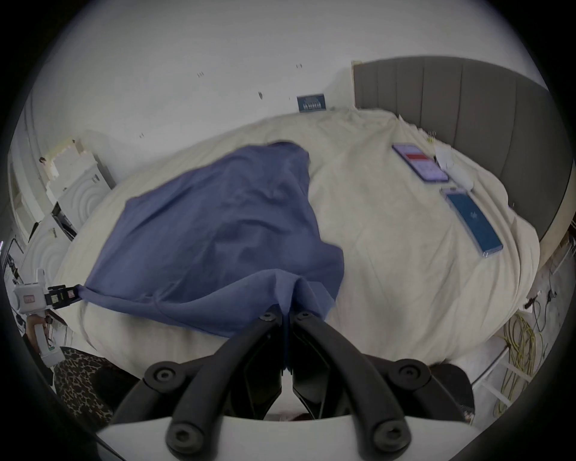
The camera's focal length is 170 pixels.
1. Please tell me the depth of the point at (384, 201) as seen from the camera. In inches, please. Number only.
9.3
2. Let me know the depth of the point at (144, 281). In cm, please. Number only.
20.6
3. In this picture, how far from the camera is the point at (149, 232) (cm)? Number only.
29.0
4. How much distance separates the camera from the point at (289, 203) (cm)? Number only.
25.6
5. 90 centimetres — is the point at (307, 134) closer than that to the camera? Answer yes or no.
yes
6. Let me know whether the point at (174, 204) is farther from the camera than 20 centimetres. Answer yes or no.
yes
